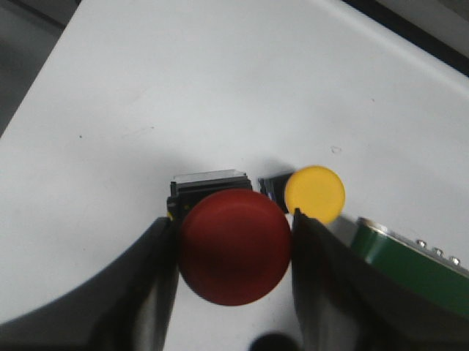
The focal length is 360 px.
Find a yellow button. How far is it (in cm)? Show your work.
Position in the image: (315, 190)
Opposite edges: (287, 183), (343, 201)
Apparent size = √((343 − 287)² + (201 − 183)²) = 59 px
Real size ≈ 3.7 cm
Depth = focal length × real size ÷ apparent size = 360 × 3.7 ÷ 59 = 22.6 cm
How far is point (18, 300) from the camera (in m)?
0.255
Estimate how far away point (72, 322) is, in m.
0.062
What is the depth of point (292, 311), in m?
0.287
